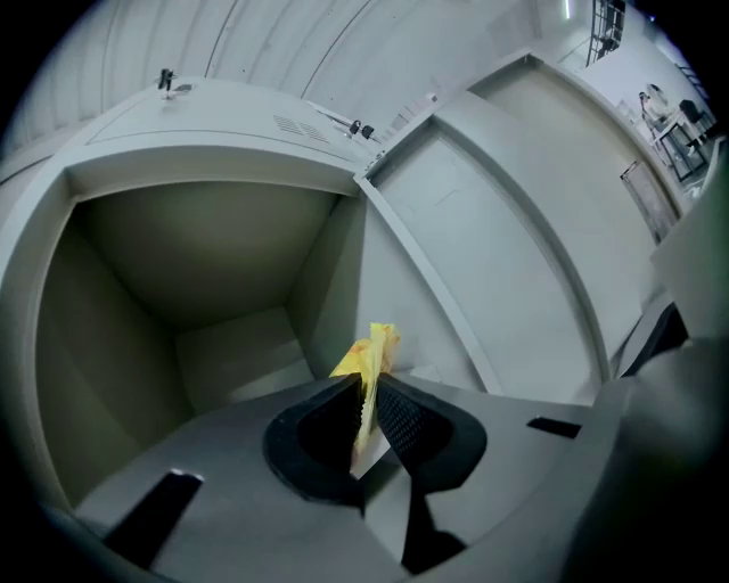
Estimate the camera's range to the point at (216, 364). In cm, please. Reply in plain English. 29.5 cm from the camera.
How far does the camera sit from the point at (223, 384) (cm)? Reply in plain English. Its depth is about 28.6 cm.
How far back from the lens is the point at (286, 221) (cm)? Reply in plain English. Depth: 19.6 cm.
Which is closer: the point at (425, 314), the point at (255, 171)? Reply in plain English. I'd say the point at (255, 171).
